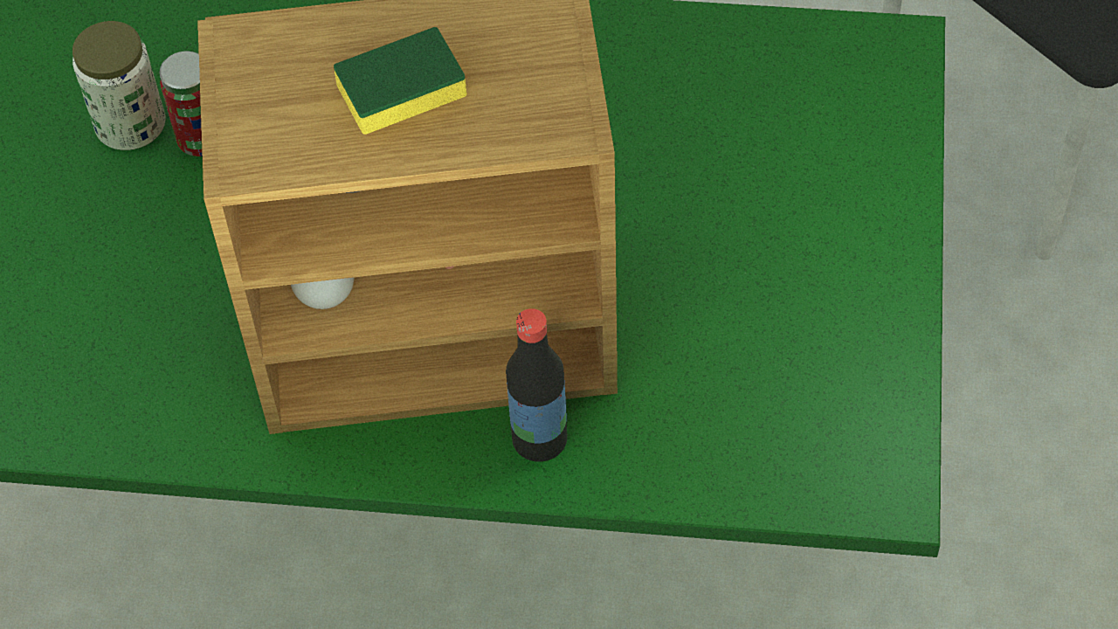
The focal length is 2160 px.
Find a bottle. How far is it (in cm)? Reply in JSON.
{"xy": [536, 391], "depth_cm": 220.5}
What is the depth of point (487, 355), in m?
2.382
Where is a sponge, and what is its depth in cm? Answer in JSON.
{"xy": [400, 79], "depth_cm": 202.3}
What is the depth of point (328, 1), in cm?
269.4
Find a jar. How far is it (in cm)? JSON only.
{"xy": [118, 85], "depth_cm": 246.9}
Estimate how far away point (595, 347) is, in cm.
238.4
